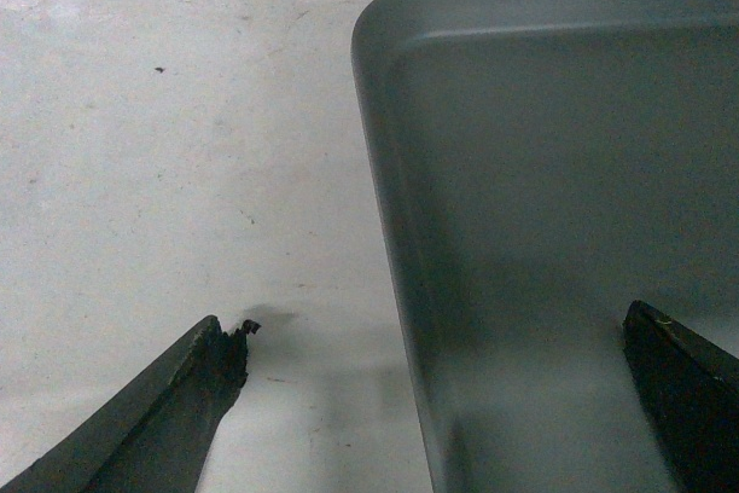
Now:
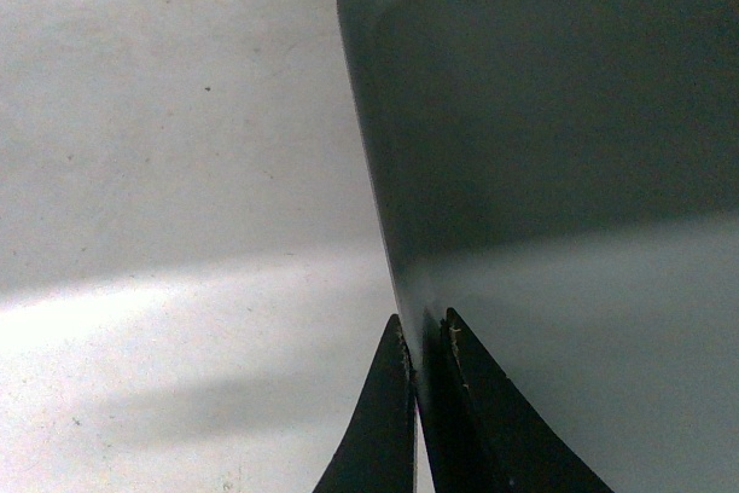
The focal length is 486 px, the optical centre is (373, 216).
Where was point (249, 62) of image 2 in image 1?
[232, 33]
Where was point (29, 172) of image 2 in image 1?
out of view
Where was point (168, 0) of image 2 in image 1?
out of view
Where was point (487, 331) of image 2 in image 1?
moved
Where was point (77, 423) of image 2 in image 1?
out of view
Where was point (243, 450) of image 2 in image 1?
out of view
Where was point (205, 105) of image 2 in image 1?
[152, 95]
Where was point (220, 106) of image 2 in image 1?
[176, 98]
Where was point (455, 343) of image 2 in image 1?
on the gripper
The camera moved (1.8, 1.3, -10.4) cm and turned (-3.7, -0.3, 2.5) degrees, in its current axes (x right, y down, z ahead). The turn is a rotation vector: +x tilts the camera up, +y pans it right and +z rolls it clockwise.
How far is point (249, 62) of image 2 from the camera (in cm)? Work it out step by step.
Same point in image 1: (232, 33)
Lens distortion: small
Without the rotation = (232, 33) rotated by (3.7, 0.3, -2.5) degrees = (222, 3)
Parallax in y = 3 - 62 = -59 px
Pixels from centre = 3 - 216 = -213 px
Depth = (focal length · move down - pixels from centre · move ahead) / parallax = (486 · 1.3 - (-213) · (-10.4)) / (-59) = (631.8 - 2215.2) / (-59) = -1583.4 / (-59) = 26.8 cm
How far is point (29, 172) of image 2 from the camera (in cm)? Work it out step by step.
Same point in image 1: out of view, so can't triangulate
Estimated depth ≈ 23.1 cm
